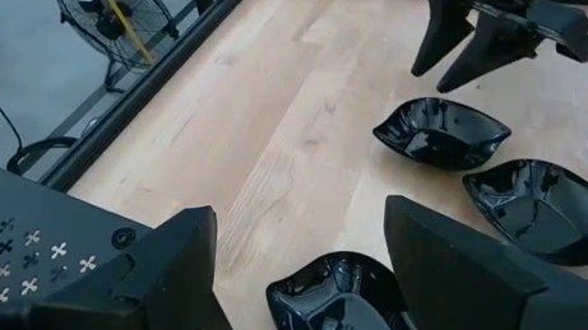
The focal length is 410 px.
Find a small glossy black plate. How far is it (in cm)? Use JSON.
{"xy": [443, 134], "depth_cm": 35.1}
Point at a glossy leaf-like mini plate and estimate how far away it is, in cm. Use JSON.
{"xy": [551, 212], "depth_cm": 28.4}
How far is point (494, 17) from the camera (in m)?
0.336
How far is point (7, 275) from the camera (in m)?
0.160
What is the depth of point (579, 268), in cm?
27.7
